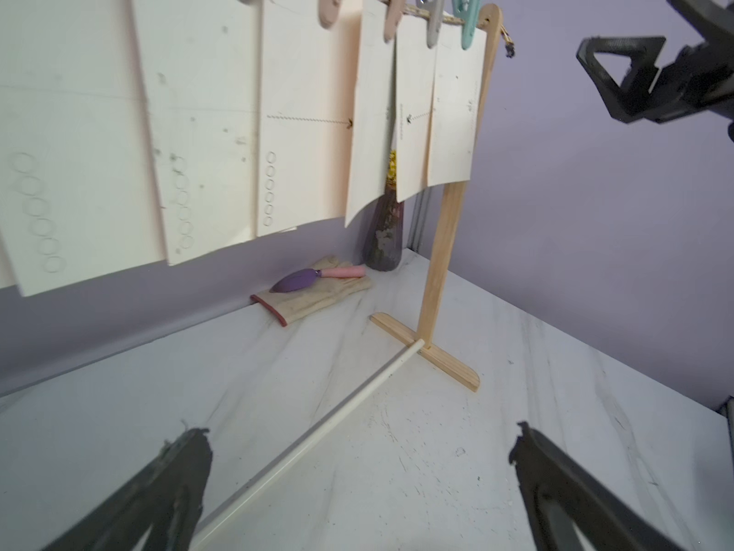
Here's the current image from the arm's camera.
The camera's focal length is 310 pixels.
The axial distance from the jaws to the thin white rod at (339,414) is 23 centimetres.
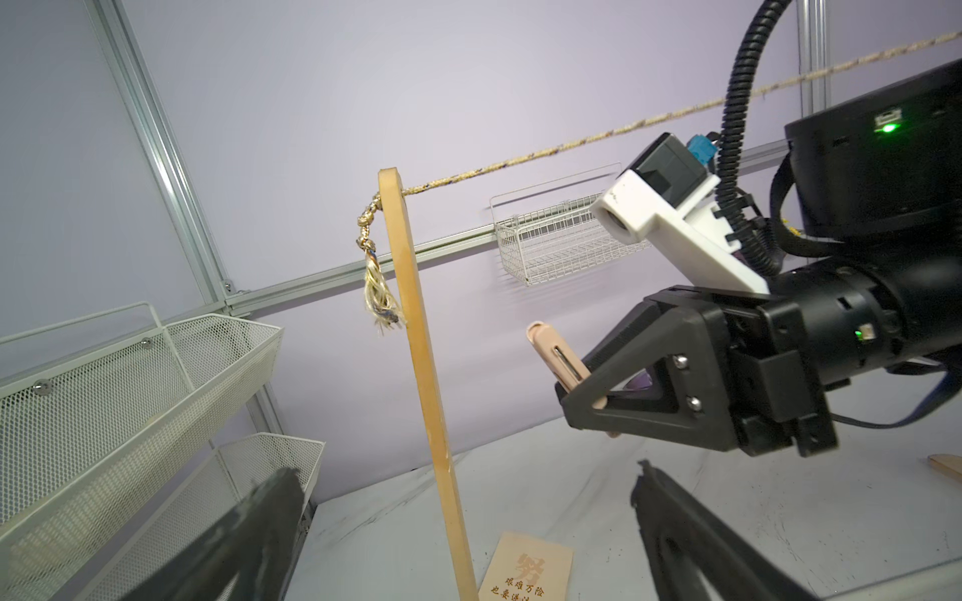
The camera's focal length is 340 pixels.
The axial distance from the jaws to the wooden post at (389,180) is 15 centimetres.
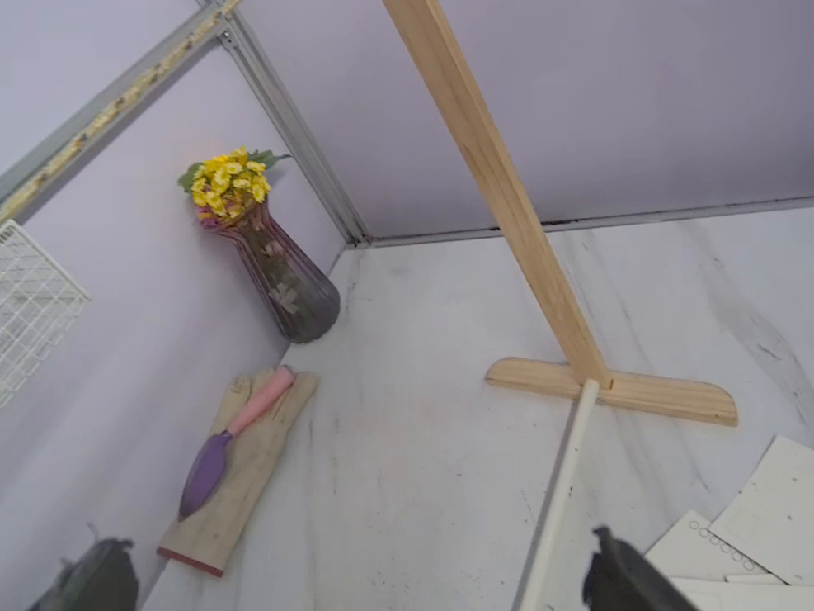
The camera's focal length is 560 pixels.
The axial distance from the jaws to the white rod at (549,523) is 25 centimetres.
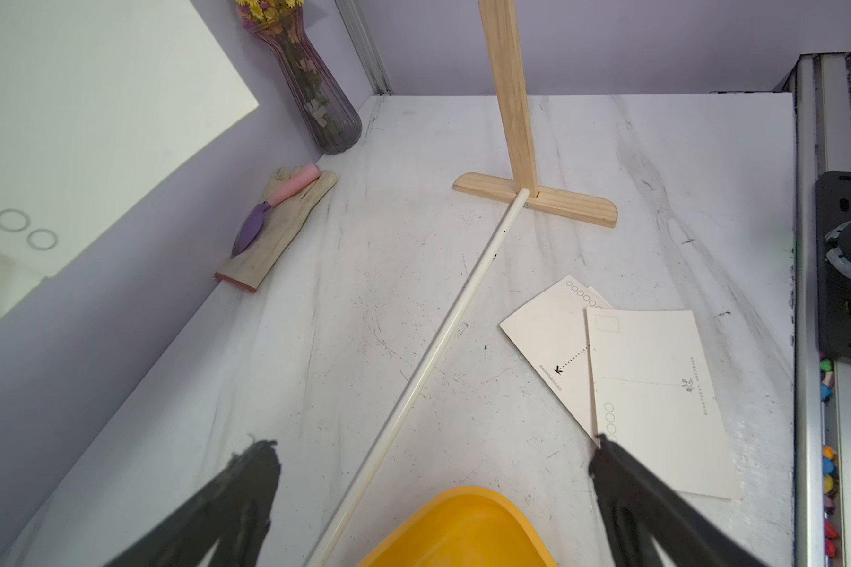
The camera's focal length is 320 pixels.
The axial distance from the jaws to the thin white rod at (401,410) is 17 centimetres.
